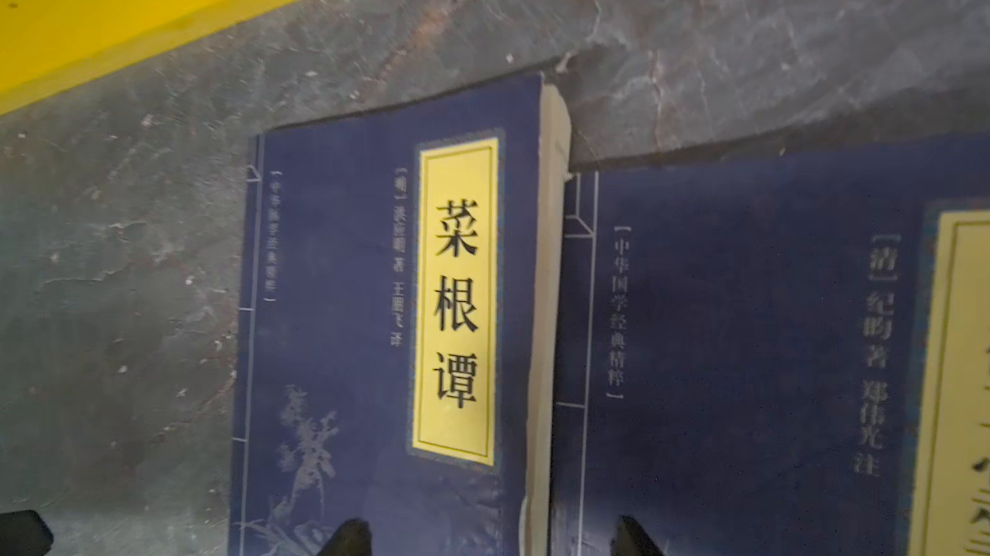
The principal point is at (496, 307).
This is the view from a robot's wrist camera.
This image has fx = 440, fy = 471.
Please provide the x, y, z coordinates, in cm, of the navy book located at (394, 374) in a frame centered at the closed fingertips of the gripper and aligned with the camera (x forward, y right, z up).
5.6, -3.2, 2.7
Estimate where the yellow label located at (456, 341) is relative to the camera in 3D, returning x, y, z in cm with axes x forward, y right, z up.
13.9, -1.1, -1.2
